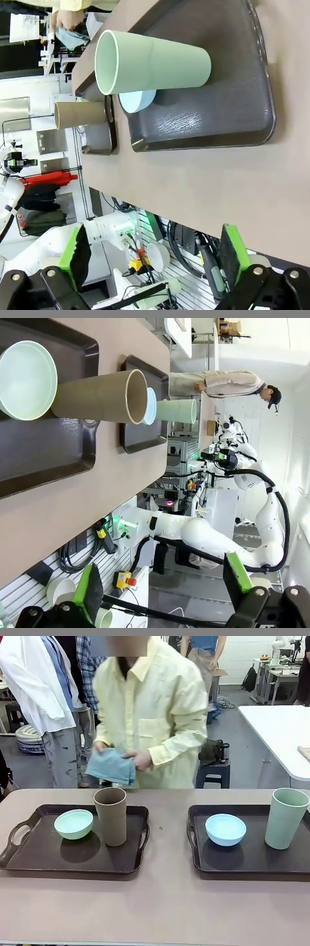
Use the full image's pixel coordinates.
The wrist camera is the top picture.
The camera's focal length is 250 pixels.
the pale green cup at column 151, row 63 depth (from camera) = 11.5 inches
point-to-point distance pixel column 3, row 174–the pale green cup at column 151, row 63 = 36.9 inches
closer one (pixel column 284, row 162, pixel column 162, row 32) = pixel column 284, row 162
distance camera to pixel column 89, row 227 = 39.2 inches
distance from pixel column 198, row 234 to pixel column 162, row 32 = 20.1 inches
